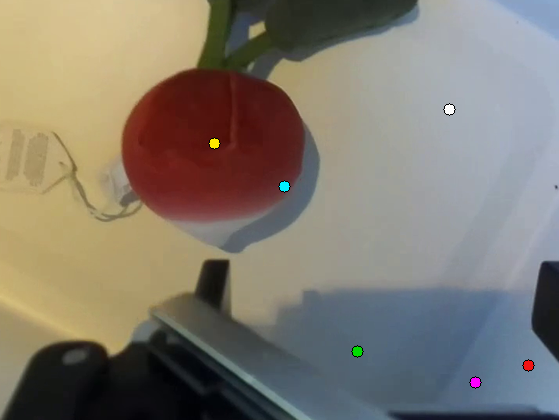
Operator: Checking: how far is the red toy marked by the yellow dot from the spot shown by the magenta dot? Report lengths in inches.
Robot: 7.7 in.
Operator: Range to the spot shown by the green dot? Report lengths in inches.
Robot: 12.5 in.
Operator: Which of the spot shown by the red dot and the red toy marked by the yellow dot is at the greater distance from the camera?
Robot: The spot shown by the red dot.
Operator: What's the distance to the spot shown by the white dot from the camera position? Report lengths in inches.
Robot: 11.9 in.
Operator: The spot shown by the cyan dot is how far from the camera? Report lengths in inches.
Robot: 9.7 in.
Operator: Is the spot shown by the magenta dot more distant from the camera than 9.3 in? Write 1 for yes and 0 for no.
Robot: 1
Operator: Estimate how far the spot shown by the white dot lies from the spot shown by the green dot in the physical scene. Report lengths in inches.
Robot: 5.5 in.
